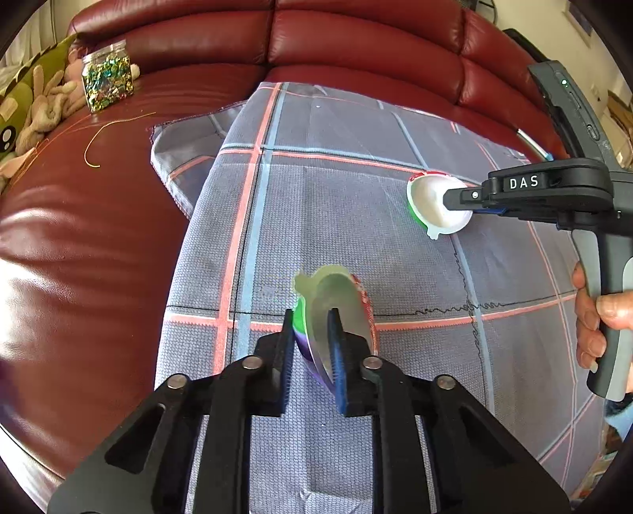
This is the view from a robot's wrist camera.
Depth reading at the surface at (351,465)? The estimated depth of the surface at (351,465) from the camera is 9.3 cm.
How far from the camera would you say the surface at (258,308) is? From where the picture was taken, the surface at (258,308) is about 13.4 cm away.
What's the as-the-crow-flies distance from the surface at (289,180) to the surface at (420,233)? The distance separating the surface at (289,180) and the surface at (420,233) is roughly 11.4 cm.
Find the real distance, not the image one, between the surface at (215,151) and the surface at (258,308). The surface at (215,151) and the surface at (258,308) are 23.8 cm apart.
From where this photo was taken, how far away is the surface at (289,180)? The picture puts the surface at (289,180) at a depth of 18.9 cm.
